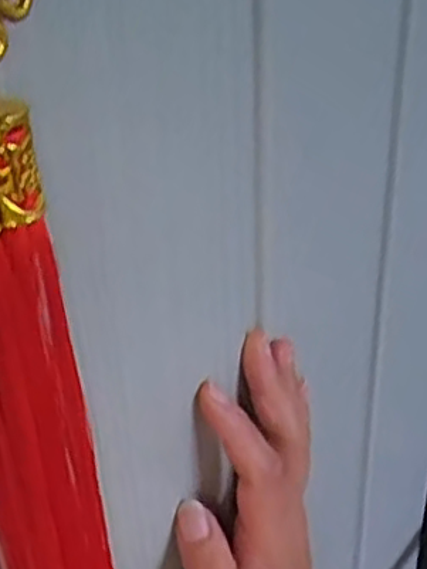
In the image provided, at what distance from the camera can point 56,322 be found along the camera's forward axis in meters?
0.23

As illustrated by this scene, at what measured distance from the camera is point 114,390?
20.56 inches

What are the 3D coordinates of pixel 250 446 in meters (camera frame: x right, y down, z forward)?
(0.015, 0.064, 0.330)

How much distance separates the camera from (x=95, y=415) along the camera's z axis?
0.53 meters

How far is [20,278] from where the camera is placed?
21.5 centimetres

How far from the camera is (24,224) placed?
0.696 ft

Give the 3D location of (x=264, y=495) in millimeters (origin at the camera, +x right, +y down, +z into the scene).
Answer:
(21, 85, 334)

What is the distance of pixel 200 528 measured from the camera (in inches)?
13.29

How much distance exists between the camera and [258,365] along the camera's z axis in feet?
1.15

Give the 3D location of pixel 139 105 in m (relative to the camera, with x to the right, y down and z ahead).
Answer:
(-0.034, -0.080, 0.404)

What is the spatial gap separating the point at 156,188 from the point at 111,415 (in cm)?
16.6

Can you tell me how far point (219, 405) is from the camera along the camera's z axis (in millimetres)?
328

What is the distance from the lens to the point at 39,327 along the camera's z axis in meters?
0.22
